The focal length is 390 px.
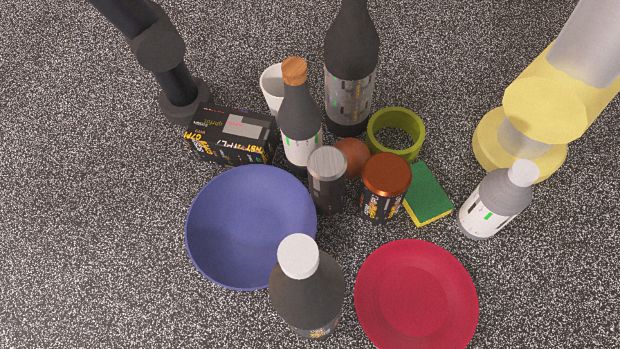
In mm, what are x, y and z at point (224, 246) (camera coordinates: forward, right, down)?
(593, -130, 109)

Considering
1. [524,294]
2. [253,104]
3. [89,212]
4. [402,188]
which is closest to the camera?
[402,188]

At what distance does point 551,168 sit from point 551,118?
0.456 feet

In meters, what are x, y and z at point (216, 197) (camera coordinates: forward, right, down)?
(0.609, -0.147, 0.036)

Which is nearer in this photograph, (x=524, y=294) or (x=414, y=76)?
(x=524, y=294)

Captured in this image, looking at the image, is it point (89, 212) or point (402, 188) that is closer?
point (402, 188)

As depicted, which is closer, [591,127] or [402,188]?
[402,188]

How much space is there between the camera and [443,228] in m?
0.594

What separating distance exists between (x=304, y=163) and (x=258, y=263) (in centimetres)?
16.6

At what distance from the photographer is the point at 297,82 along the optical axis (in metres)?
0.456

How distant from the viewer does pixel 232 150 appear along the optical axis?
59.9 centimetres

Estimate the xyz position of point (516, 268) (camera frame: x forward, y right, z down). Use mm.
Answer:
(562, 299, 136)

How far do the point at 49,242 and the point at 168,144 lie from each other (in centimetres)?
23.9

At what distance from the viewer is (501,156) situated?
0.606 metres

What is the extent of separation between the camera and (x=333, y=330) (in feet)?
1.745

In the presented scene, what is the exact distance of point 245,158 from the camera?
611 mm

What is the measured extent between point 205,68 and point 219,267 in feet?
1.321

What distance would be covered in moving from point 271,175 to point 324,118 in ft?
0.518

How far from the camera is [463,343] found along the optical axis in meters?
0.504

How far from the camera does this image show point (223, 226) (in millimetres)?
607

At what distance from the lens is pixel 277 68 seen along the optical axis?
623mm

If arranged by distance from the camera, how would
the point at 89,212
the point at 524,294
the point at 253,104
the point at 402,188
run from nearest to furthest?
the point at 402,188 → the point at 524,294 → the point at 89,212 → the point at 253,104

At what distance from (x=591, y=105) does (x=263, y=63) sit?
1.771ft
